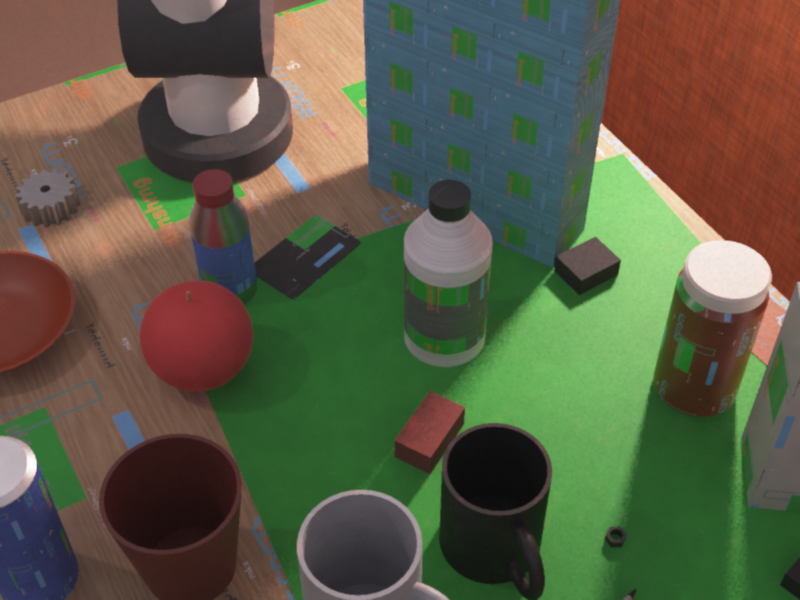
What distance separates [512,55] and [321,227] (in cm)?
24.7

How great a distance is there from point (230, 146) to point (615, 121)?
634 mm

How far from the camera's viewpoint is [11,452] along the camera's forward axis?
717 millimetres

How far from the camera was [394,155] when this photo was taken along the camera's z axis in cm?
102.4

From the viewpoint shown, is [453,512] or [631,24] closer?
[453,512]

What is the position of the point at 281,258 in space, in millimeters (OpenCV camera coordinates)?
(-100, -35, 1008)

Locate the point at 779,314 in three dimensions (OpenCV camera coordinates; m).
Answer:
(0.306, 0.012, 0.964)

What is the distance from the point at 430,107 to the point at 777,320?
0.327 m

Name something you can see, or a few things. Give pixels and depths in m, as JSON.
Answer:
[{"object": "cup", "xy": [175, 513], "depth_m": 0.819}]

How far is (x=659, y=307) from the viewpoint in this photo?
3.183ft

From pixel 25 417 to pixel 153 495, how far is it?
0.527 ft

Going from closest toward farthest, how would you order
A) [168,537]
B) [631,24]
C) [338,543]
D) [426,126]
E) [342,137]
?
[338,543] → [168,537] → [426,126] → [342,137] → [631,24]

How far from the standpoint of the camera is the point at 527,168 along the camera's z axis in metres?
0.940

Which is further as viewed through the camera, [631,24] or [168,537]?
[631,24]

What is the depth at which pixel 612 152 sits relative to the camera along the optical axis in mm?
1099

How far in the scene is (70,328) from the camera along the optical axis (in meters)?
0.959

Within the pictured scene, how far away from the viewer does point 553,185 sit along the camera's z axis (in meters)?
0.936

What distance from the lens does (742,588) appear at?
2.630ft
